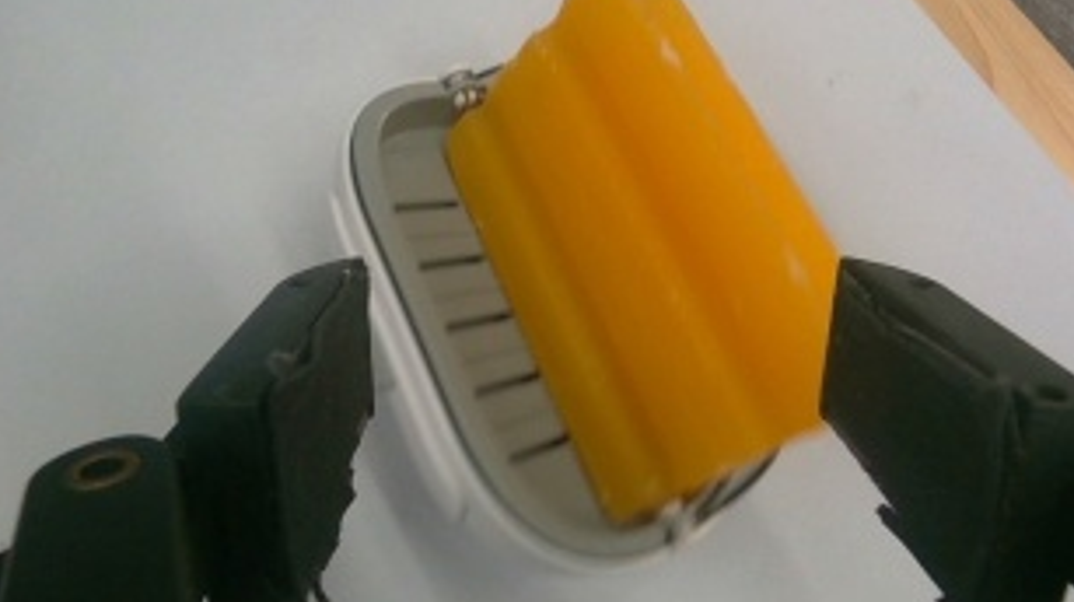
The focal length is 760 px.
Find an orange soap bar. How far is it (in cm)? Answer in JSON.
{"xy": [652, 232], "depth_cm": 18.0}
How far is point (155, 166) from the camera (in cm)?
22.9
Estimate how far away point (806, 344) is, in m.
0.17
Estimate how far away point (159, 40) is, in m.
0.24
